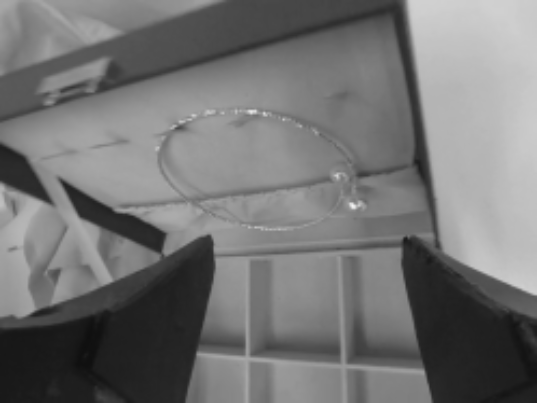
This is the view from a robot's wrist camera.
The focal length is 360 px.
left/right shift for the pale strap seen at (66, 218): 15.5 centimeters left
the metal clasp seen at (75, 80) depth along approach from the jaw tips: 3.3 centimeters
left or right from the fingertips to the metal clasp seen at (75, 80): Left
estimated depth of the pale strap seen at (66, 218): 23.1 centimeters
